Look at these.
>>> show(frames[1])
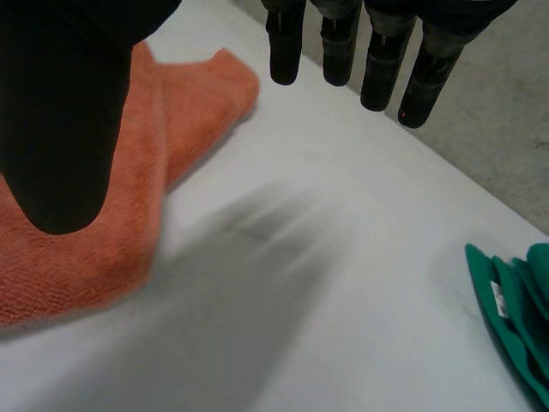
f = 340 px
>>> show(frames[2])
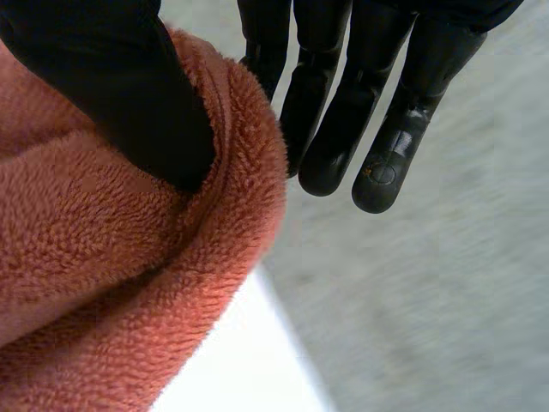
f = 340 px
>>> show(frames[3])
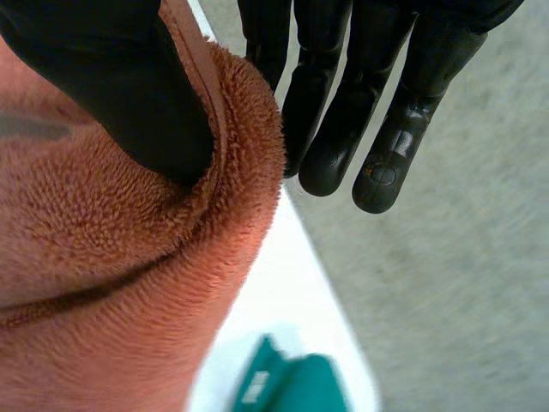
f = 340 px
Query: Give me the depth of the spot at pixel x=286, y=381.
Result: 0.411 meters
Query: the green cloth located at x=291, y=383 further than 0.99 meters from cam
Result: no
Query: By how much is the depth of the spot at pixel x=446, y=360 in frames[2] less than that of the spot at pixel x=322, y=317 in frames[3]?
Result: 0.091 meters
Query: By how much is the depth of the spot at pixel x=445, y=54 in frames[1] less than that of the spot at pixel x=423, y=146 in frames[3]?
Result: 0.495 meters
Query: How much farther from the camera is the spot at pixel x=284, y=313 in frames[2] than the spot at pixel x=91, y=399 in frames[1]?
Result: 0.446 meters
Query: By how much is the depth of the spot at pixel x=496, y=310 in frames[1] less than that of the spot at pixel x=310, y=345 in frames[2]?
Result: 0.294 meters
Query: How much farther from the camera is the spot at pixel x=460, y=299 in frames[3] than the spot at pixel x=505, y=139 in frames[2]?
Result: 0.083 meters
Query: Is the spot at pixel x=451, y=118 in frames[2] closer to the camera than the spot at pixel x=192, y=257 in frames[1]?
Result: no
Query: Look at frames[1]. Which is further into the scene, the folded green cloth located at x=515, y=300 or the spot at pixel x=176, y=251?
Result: the folded green cloth located at x=515, y=300
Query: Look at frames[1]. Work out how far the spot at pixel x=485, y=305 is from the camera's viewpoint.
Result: 0.309 meters
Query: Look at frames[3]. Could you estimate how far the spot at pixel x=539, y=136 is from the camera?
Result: 0.523 meters
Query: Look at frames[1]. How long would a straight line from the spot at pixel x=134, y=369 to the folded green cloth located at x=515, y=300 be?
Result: 0.337 meters
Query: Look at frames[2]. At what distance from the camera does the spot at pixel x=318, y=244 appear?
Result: 0.624 meters
